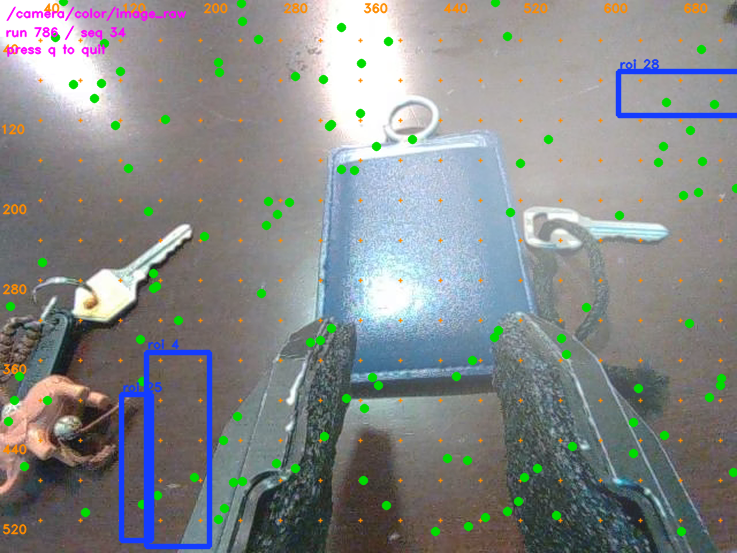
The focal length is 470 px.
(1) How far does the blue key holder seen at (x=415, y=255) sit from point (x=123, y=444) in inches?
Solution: approximately 4.3 inches
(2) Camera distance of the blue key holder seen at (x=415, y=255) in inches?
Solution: approximately 6.2 inches
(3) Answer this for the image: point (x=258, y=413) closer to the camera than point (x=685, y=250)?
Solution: yes
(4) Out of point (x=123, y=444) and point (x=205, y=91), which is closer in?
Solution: point (x=123, y=444)
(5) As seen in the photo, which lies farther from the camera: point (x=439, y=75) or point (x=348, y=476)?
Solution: point (x=439, y=75)
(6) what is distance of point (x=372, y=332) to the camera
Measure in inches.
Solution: approximately 5.7 inches
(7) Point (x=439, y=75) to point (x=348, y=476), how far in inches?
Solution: approximately 7.0 inches
